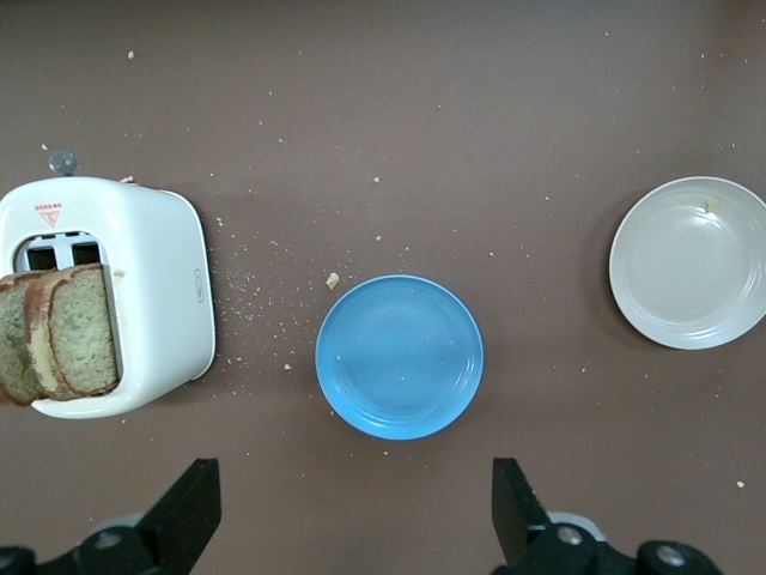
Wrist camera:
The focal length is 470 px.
1. If you resized a life-size image of the blue plate at x=400, y=352 to match the actual dimensions of the slice at x=67, y=332, would you be shrinking it?
Yes
2. Would a gripper entering from the right border of the photo reach the toaster at x=60, y=222 sooner than one entering from the left border?
No
3. If you need the longer item, which of the blue plate at x=400, y=352 or the slice at x=67, y=332 should you not choose?
The slice
